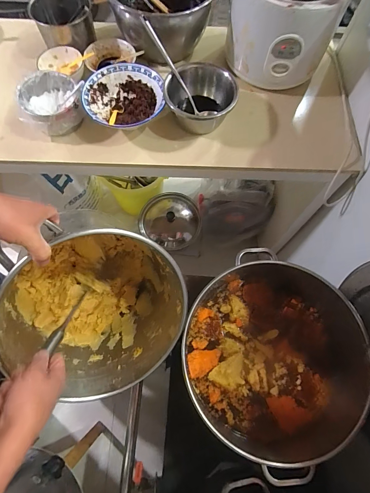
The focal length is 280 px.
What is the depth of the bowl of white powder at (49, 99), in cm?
68.4
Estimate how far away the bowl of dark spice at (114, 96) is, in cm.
69.1
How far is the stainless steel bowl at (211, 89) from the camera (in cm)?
67.9
